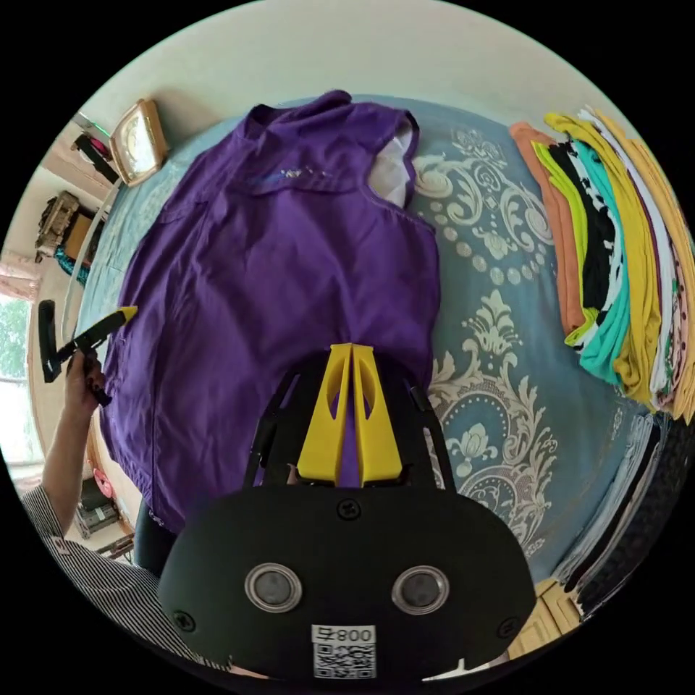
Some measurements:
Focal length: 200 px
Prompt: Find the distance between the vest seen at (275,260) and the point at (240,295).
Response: Around 43 millimetres, point to point.

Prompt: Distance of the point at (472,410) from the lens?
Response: It's about 142 millimetres away.

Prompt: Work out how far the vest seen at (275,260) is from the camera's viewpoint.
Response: 161 millimetres or so.

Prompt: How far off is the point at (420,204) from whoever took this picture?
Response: 158 millimetres or so.

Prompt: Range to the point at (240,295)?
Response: That's 159 millimetres.

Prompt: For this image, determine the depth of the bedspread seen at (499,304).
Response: Looks like 144 millimetres.

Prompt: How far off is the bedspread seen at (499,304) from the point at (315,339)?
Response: It's about 158 millimetres.

